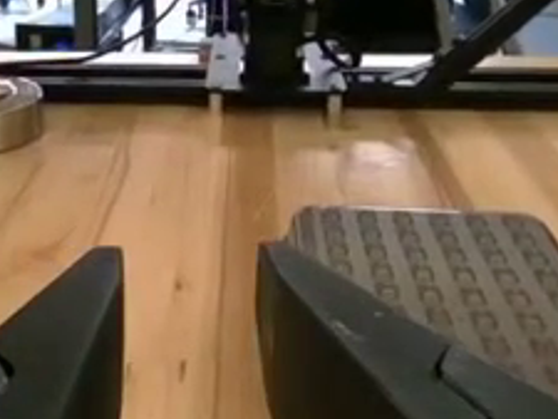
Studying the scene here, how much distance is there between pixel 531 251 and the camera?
0.390 m

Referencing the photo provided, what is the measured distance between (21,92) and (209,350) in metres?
0.355

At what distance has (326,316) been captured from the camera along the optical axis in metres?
0.085

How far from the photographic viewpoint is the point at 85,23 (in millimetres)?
2029

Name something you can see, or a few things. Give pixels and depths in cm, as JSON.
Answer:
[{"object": "box", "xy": [477, 308], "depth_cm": 34.5}]

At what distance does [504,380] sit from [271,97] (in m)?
0.684

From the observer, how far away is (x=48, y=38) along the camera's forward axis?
2438 millimetres

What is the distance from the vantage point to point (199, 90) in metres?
0.753

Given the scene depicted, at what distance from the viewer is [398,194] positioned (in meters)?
0.589

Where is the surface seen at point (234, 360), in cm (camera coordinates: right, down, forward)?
(-2.4, 7.4, 40.3)

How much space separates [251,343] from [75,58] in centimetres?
50.2

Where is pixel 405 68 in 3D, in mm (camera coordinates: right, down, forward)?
(119, -139, 811)

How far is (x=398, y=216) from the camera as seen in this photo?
0.412 meters

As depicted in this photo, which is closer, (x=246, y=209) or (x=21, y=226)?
(x=21, y=226)

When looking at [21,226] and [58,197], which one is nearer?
[21,226]

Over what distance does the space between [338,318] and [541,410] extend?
2.2 cm

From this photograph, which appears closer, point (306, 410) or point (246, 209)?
point (306, 410)

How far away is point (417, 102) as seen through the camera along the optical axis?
2.509ft
